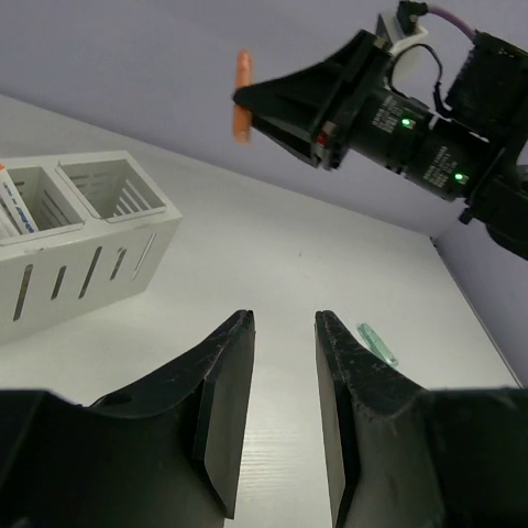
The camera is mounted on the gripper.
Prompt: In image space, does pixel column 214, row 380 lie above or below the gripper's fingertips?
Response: Below

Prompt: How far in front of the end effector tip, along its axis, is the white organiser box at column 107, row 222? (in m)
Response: Approximately 0.197 m

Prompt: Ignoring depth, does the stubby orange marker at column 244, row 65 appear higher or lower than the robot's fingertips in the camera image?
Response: Higher

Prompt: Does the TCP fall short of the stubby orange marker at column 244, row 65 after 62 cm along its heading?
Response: No

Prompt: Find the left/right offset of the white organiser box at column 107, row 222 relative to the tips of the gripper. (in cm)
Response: 16.9 cm left

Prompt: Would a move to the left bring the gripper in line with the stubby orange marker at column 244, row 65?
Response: Yes

